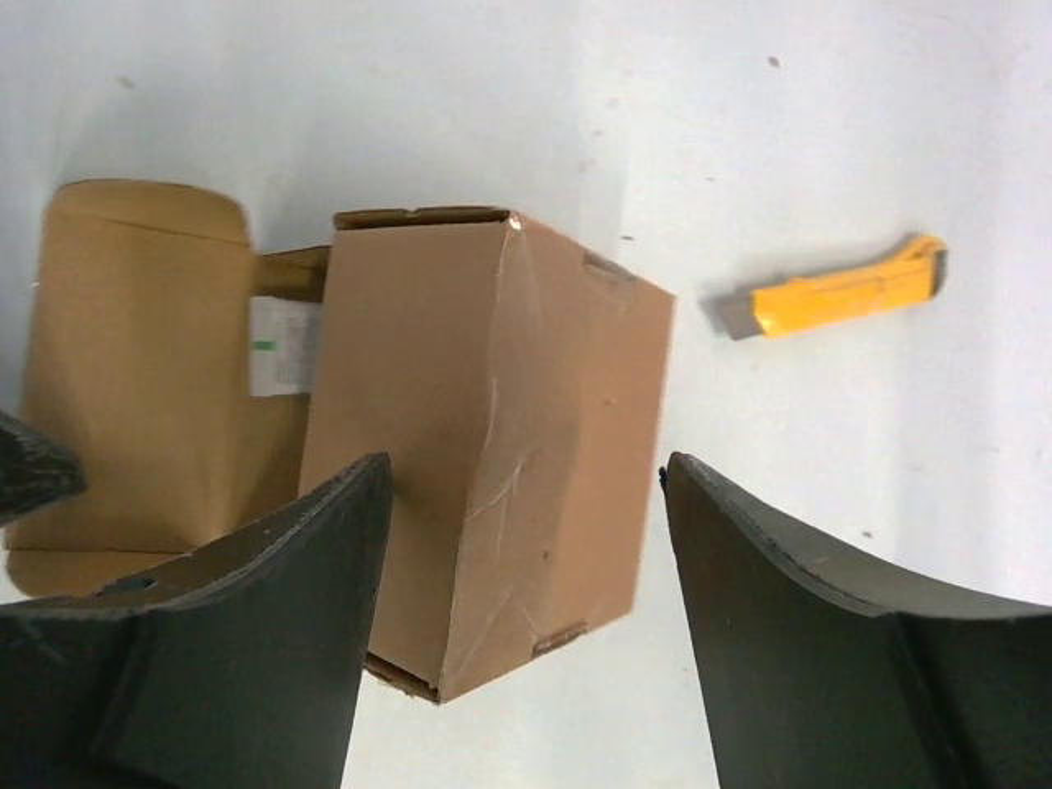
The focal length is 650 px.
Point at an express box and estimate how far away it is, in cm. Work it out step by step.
Position in the image: (493, 444)
Edges: (448, 700), (510, 211)
Size in pixels = sqrt((510 - 448)**2 + (700 - 211)**2) = 493 px
Actual size ~ 11.7 cm
Depth = focal length * actual size / size in pixels = 650 * 11.7 / 493 = 15.4 cm
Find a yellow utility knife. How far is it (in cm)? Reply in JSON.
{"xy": [839, 296], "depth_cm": 29.6}
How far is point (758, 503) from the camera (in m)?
0.11
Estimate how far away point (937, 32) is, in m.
0.33
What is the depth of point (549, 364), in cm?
16.9
